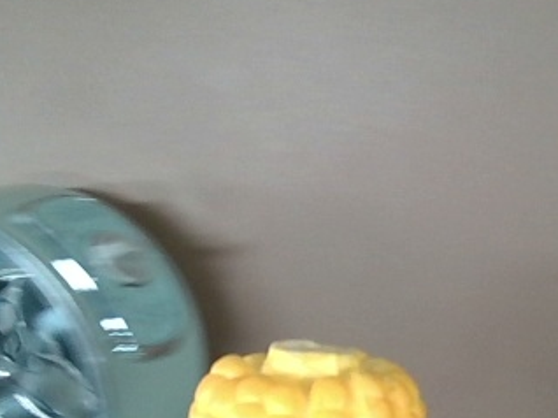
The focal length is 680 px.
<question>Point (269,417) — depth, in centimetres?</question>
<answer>Approximately 12.1 centimetres.</answer>
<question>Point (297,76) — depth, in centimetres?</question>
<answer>Approximately 46.0 centimetres.</answer>
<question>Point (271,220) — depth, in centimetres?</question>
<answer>Approximately 47.5 centimetres.</answer>
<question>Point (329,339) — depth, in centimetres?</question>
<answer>Approximately 46.8 centimetres.</answer>
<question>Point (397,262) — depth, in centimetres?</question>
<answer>Approximately 44.7 centimetres.</answer>
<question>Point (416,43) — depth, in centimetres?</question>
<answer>Approximately 43.2 centimetres.</answer>
